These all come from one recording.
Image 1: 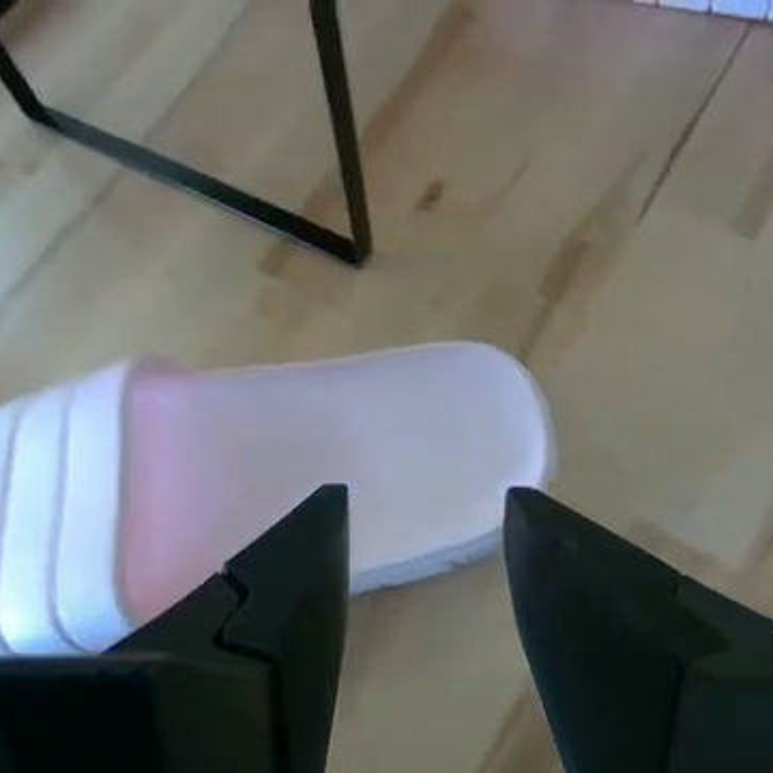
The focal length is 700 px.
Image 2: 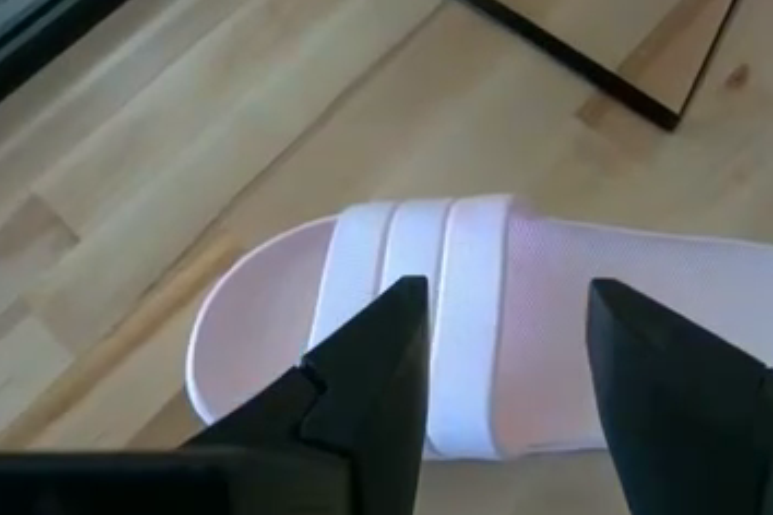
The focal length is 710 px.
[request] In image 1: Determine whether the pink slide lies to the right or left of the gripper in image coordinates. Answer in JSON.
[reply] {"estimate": "left"}
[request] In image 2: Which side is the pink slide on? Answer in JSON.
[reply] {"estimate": "right"}
